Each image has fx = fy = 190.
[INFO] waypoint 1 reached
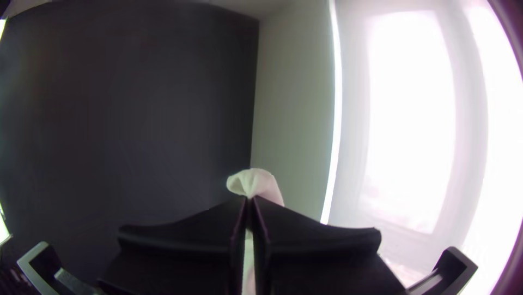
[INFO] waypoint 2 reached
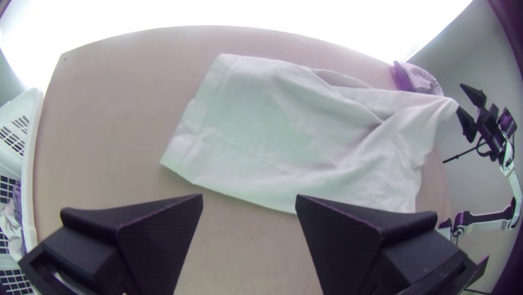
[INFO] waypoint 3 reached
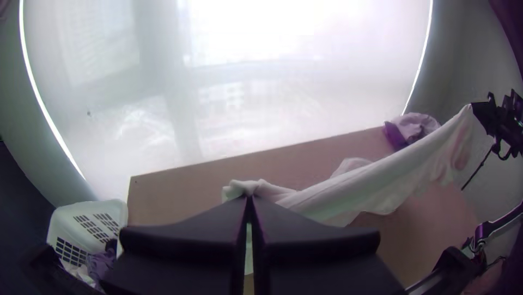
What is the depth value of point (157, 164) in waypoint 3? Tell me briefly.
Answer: Approximately 0.742 m.
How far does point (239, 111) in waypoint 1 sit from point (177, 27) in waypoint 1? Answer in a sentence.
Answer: It comes to 0.611 m.
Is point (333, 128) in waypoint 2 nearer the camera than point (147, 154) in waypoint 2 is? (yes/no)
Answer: no
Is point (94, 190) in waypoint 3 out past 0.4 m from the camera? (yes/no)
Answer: yes
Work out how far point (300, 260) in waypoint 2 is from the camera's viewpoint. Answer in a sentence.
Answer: I'd estimate 0.208 m.
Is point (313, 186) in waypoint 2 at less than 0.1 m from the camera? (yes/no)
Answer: no
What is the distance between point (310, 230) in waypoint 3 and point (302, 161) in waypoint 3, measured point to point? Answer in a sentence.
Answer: The distance is about 0.512 m.
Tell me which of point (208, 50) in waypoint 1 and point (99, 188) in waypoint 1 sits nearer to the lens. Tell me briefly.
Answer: Point (99, 188) in waypoint 1, it seems.
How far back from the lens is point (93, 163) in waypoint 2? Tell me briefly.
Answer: Approximately 0.172 m.
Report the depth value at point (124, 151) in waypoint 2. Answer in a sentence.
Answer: That's 0.190 m.
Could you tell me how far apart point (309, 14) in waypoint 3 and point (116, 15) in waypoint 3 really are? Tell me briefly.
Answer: approx 0.635 m
